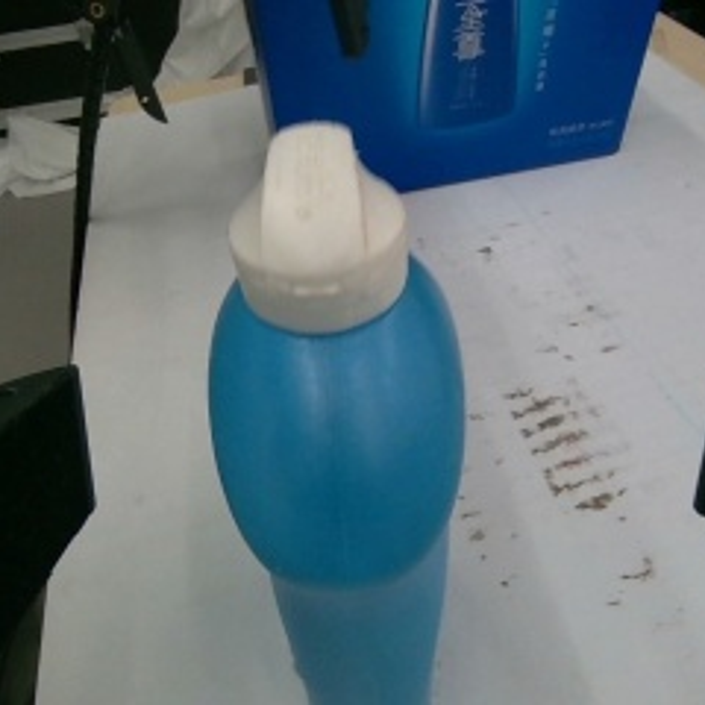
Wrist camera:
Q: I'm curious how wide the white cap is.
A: 3.1 cm.
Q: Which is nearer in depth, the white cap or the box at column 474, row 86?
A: The white cap.
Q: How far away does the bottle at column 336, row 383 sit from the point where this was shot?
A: 11.2 cm.
